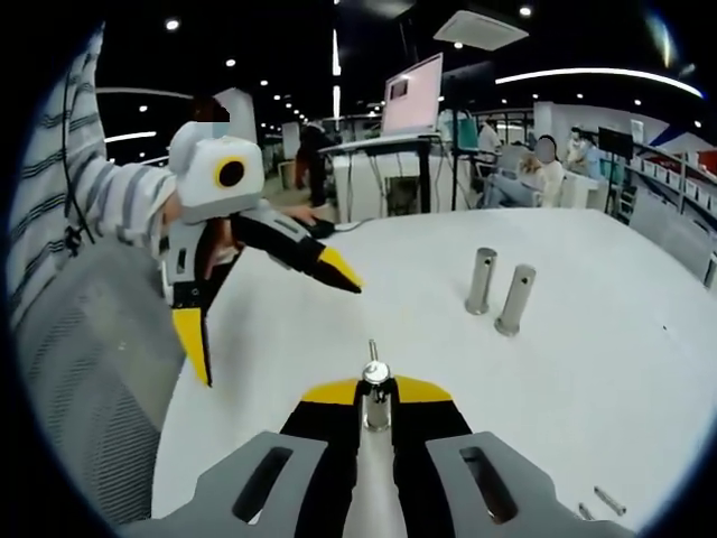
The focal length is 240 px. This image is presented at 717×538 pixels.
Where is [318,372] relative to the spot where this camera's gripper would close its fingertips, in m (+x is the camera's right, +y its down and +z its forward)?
(-0.046, 0.018, 0.051)

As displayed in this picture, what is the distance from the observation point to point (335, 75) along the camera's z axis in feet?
11.633

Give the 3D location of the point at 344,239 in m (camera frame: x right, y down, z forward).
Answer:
(-0.045, -0.060, 0.409)

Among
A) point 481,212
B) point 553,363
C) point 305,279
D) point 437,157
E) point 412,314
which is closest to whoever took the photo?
point 553,363

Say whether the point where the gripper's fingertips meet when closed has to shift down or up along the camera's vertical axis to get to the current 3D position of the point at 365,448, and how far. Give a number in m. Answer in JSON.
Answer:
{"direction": "down", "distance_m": 0.048}

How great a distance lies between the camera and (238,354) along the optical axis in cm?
19.3

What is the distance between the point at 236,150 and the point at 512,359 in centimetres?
27.4

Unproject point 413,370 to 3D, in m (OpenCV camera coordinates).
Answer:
(0.034, 0.075, 0.173)

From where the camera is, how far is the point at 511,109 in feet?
12.368

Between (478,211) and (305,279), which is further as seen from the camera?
(478,211)

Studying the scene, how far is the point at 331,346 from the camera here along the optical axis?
0.201 metres

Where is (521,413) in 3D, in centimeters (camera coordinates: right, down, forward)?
(10.8, 9.9, 12.2)

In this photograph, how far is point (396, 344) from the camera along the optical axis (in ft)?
0.650

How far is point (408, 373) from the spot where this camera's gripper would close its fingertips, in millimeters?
54

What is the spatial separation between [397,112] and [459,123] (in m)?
1.130

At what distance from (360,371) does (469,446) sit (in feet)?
0.445

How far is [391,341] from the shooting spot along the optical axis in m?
0.202

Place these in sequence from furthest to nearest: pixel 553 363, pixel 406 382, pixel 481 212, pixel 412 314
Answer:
pixel 481 212 > pixel 412 314 > pixel 553 363 > pixel 406 382

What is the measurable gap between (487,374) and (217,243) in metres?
0.254

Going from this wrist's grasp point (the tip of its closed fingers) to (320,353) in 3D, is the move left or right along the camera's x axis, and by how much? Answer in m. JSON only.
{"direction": "left", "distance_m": 0.047}

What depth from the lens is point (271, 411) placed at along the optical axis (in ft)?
0.472

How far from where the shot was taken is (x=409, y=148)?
23.58 inches

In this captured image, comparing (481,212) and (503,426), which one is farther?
(481,212)

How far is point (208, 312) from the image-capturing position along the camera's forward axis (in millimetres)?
252

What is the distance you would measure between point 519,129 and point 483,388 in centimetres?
610.7

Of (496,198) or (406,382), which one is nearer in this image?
(406,382)

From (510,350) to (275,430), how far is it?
199 mm
